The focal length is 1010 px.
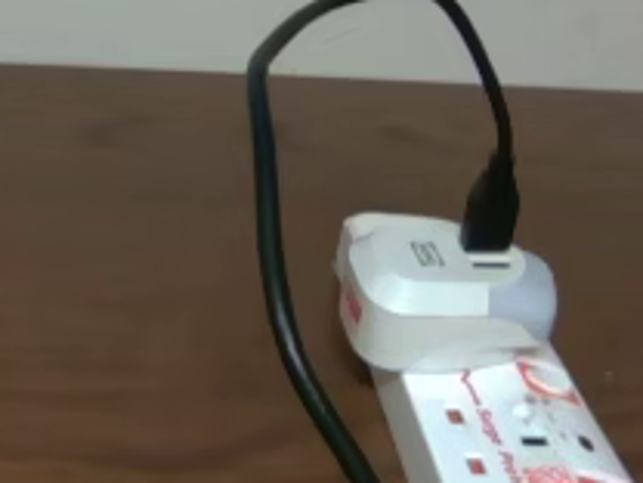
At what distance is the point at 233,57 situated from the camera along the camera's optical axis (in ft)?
2.054

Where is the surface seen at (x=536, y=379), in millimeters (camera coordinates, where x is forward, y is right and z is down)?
(366, 70, 47)

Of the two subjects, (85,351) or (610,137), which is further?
(610,137)

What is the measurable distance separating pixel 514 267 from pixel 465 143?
8.85 inches

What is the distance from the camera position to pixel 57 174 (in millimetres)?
497

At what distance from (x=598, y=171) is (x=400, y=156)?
10.3cm

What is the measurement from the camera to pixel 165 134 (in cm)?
54.7

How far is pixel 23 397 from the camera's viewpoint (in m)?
0.356

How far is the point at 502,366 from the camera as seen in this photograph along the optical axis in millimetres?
367

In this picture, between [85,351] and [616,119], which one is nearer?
[85,351]

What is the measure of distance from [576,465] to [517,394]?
0.033 m

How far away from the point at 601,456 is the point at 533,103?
0.336 metres

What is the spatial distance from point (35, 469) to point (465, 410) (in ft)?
0.472

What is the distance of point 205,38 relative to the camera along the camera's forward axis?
2.022ft

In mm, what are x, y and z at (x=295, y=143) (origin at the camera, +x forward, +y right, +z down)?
(557, -17, -53)

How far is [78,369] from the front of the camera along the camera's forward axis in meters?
0.374

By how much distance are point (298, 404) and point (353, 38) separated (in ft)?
1.047

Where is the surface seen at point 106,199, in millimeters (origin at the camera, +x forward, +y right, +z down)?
(482, -106, -20)

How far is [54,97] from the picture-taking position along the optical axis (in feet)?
1.871

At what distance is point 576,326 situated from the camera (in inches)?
17.46
